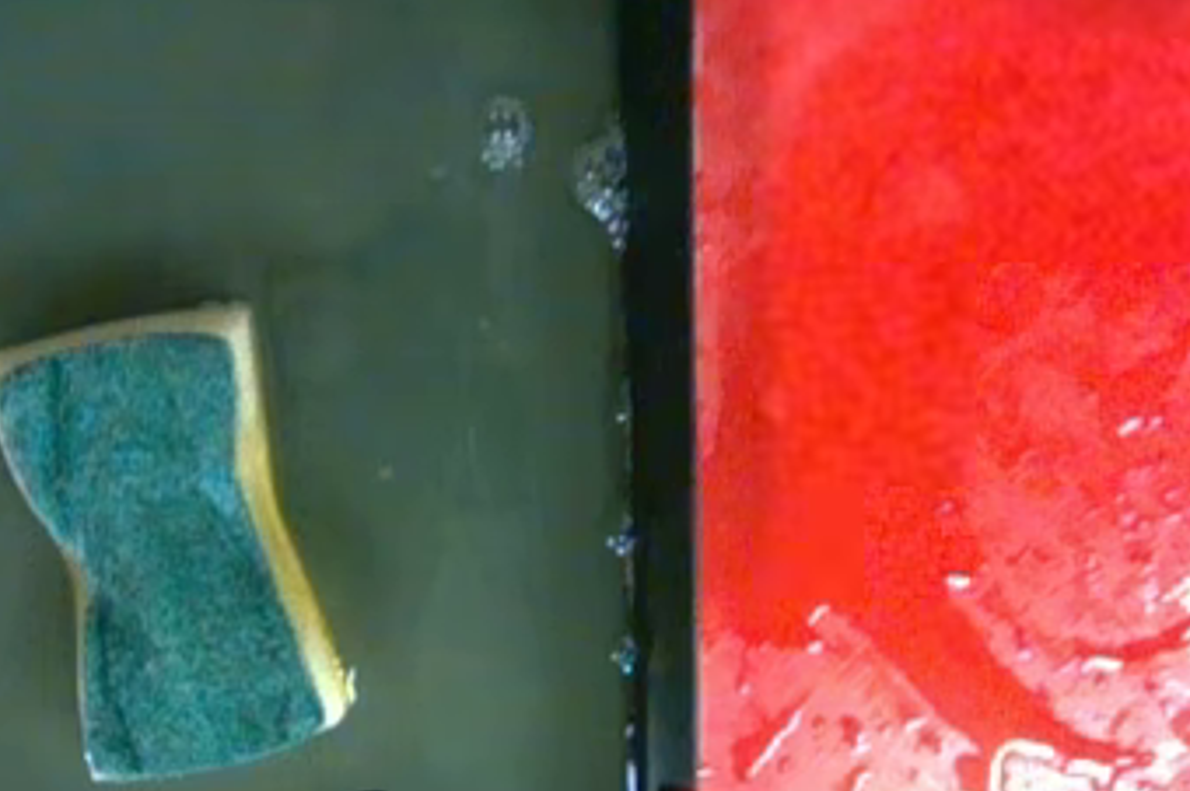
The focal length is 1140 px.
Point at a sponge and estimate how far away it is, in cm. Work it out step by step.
Pixel: (120, 404)
Opposite edges: (107, 326), (226, 765)
Apparent size = sqrt((226 - 107)**2 + (765 - 326)**2) = 455 px
Actual size ~ 9.2 cm
Distance = focal length * actual size / apparent size = 1140 * 9.2 / 455 = 23.1 cm
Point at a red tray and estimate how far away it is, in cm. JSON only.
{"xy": [1177, 239], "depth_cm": 26.7}
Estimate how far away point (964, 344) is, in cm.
26.5
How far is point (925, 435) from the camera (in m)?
0.27
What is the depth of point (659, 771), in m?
0.26
